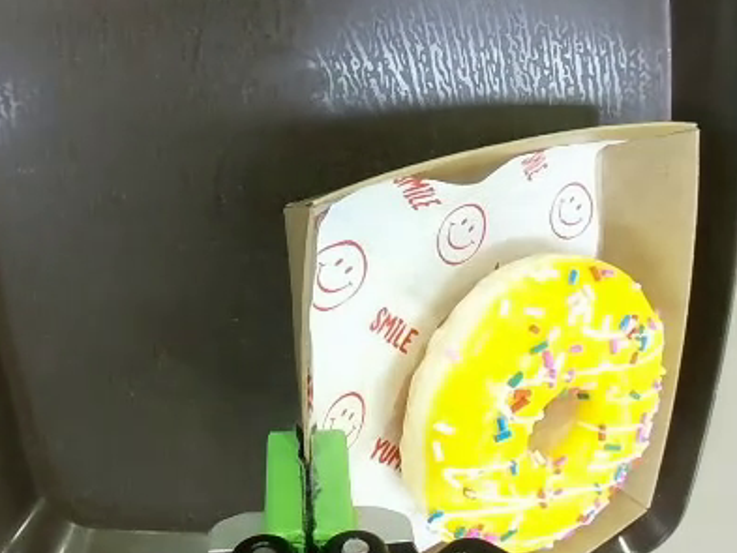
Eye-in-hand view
The yellow donut at (x=542, y=396) appears at a camera distance of 0.18 m.
distance from the yellow donut at (x=542, y=396) to the point at (x=668, y=448) is roughly 0.11 m
Along the camera's viewing axis, the dark tray at (x=261, y=30) is 0.20 m out.
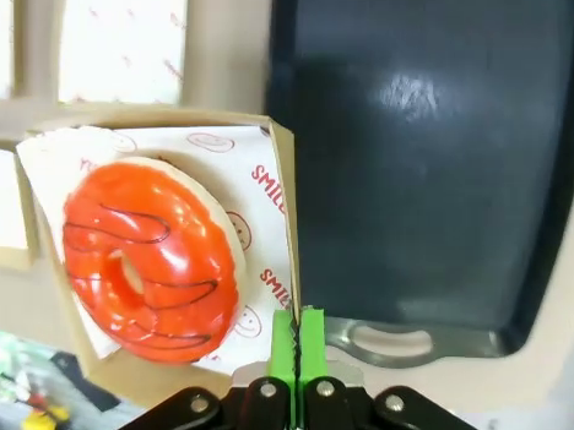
The shallow brown cardboard box at (x=285, y=170) appears at a camera distance of 0.14 m.
distance from the shallow brown cardboard box at (x=285, y=170) to the point at (x=164, y=240) is roughly 0.05 m
Along the camera's viewing axis, the point at (x=255, y=268) is 0.15 m out.
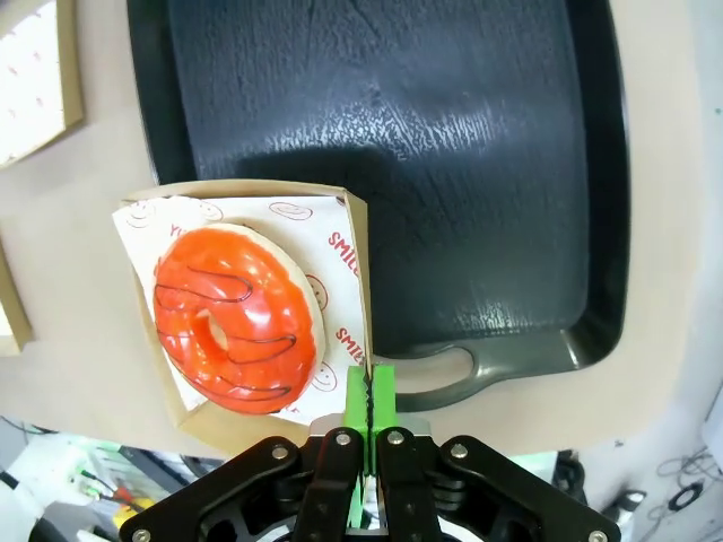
The point at (x=680, y=182) appears at a camera distance of 0.21 m.
distance from the point at (x=688, y=156) to the point at (x=574, y=76) is roughly 0.10 m
Along the camera's viewing axis, the point at (x=459, y=64) is 0.21 m out.
